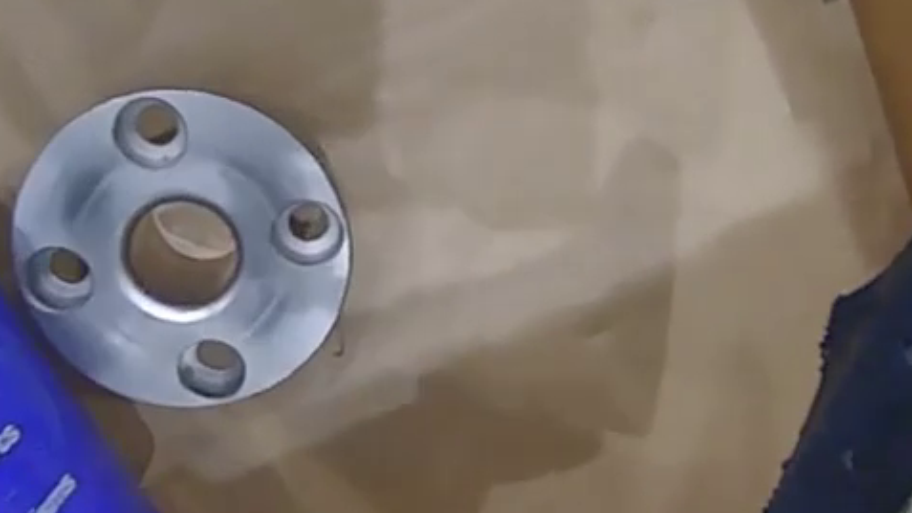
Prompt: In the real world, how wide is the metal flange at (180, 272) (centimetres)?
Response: Around 5.5 centimetres, I'd say.

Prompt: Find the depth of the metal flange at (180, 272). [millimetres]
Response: I'd say 155 millimetres.

